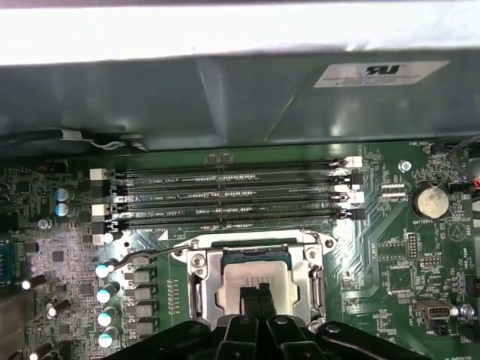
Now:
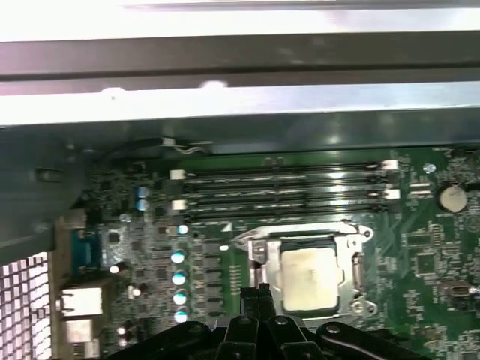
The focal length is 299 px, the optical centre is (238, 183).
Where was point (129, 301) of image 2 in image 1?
[48, 320]
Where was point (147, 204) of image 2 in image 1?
[67, 208]
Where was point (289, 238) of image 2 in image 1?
[234, 249]
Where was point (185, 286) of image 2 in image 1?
[113, 304]
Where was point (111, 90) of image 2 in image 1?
out of view
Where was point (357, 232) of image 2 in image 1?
[316, 241]
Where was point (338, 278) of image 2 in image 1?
[292, 296]
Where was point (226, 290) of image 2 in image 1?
[161, 309]
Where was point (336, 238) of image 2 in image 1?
[290, 248]
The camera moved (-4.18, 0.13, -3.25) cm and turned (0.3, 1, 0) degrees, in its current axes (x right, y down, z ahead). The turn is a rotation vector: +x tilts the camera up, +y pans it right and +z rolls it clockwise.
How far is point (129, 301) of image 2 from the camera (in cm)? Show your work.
Match in image 1: (48, 320)
Lens distortion: small
With the camera's turn undone = (48, 320) rotated by (-0.3, -1, 0) degrees = (40, 323)
Disparity in x = 40 - 129 = -89 px
Pixels from centre = 40 - 238 = -198 px
Depth = (focal length · move right - pixels from centre · move ahead) / disparity = (299 · (-4.18) - (-198) · (-3.25)) / (-89) = (-1249.82 - 643.5) / (-89) = -1893.32 / (-89) = 21.3 cm
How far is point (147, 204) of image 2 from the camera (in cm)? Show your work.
Match in image 1: (67, 208)
Lens distortion: small
With the camera's turn undone = (67, 208) rotated by (-0.3, -1, 0) degrees = (60, 210)
Disparity in x = 60 - 147 = -87 px
Pixels from centre = 60 - 238 = -178 px
Depth = (focal length · move right - pixels from centre · move ahead) / disparity = (299 · (-4.18) - (-178) · (-3.25)) / (-87) = (-1249.82 - 578.5) / (-87) = -1828.32 / (-87) = 21.0 cm
